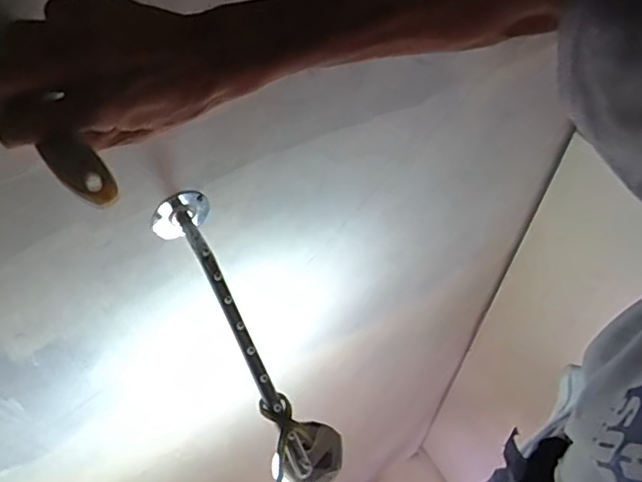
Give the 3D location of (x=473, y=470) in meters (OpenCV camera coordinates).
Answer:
(0.528, 0.796, 2.000)

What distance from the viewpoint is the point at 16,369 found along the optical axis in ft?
2.195

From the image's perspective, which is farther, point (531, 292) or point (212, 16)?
point (531, 292)

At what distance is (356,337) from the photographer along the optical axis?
119.1cm

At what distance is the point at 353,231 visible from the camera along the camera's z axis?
0.887m

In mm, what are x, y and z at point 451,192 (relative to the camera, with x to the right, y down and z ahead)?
(212, -79, 942)

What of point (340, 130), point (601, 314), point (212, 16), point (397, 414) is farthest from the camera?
point (397, 414)

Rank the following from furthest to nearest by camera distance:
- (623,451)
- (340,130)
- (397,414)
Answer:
(397,414), (340,130), (623,451)

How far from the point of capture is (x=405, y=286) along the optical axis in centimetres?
113.5

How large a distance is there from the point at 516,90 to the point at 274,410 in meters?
0.528

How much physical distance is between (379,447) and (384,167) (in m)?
2.067

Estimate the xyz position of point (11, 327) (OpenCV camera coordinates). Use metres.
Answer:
(-0.332, 0.093, 0.618)

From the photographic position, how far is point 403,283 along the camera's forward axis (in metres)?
1.121

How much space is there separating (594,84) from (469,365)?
58.54 inches

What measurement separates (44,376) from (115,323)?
0.345 ft

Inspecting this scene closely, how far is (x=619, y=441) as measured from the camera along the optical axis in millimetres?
319

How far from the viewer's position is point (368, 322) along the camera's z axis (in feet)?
3.818

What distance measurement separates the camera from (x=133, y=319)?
29.15 inches

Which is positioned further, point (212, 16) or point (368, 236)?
point (368, 236)

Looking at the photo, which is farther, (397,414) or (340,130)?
(397,414)

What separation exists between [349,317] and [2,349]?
2.030 feet

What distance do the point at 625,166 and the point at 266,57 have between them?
0.227m

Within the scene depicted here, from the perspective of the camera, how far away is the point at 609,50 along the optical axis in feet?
1.050
